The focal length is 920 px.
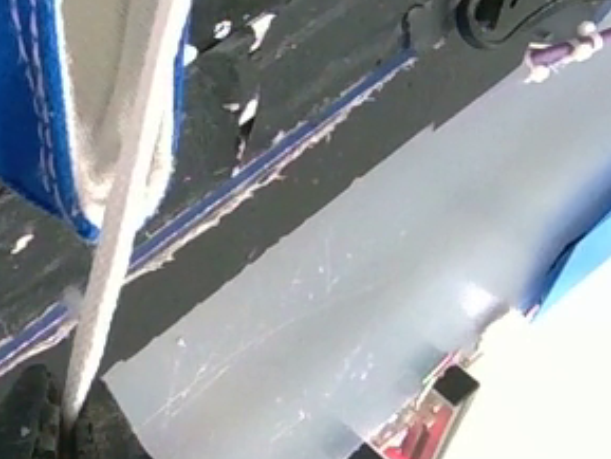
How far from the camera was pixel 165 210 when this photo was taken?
0.981ft

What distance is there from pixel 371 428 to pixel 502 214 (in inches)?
8.47

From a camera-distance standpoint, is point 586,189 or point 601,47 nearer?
point 601,47

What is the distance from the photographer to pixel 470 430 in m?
0.968

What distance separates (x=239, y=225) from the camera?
1.129 feet

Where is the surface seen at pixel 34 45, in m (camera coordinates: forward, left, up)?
(0.109, 0.033, 0.023)

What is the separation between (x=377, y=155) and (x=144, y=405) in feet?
0.471

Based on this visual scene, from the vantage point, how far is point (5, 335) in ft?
0.890

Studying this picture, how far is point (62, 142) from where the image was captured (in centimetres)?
11.6

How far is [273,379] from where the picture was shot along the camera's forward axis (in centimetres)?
48.8

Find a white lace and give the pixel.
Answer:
[123, 191]

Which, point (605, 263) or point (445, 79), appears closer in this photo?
point (445, 79)

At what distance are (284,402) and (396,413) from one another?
0.257 meters

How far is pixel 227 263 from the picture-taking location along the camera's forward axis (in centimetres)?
35.7

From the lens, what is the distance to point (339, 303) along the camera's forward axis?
0.490 metres

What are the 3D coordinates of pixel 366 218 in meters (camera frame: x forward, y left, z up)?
(0.443, -0.026, 0.005)

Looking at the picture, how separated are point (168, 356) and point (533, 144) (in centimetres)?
28.7

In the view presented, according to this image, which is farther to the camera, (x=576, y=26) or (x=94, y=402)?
(x=576, y=26)
